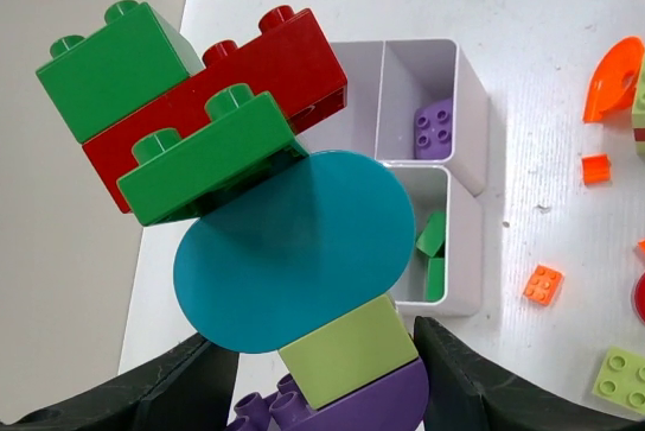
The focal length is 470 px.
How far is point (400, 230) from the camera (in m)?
0.113
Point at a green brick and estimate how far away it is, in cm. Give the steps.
Pixel: (99, 77)
Edges: (96, 32), (142, 106)
Size in pixels = √((142 − 96)² + (106 − 32)²) = 87 px
Actual size ≈ 1.9 cm
Depth = focal length × actual size ÷ size in pixels = 470 × 1.9 ÷ 87 = 10.3 cm
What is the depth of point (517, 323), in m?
0.333
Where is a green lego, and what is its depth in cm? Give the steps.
Pixel: (628, 380)
Edges: (620, 404), (639, 357)
Size in pixels = √((639 − 620)² + (404 − 357)²) = 51 px
Actual size ≈ 3.0 cm
Depth = focal length × actual size ÷ size in pixels = 470 × 3.0 ÷ 51 = 27.6 cm
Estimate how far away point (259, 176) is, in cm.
10.8
